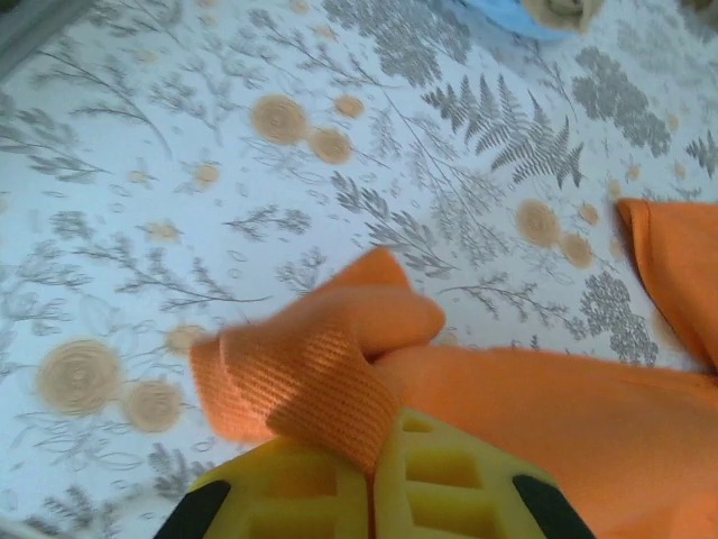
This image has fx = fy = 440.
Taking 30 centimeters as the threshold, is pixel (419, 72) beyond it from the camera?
yes
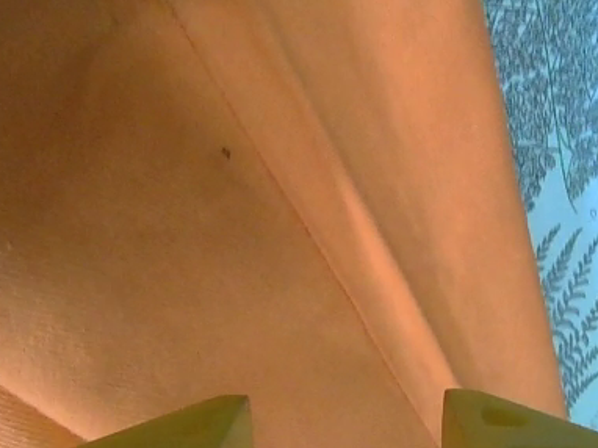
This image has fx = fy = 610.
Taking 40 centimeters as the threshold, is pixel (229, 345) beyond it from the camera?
no
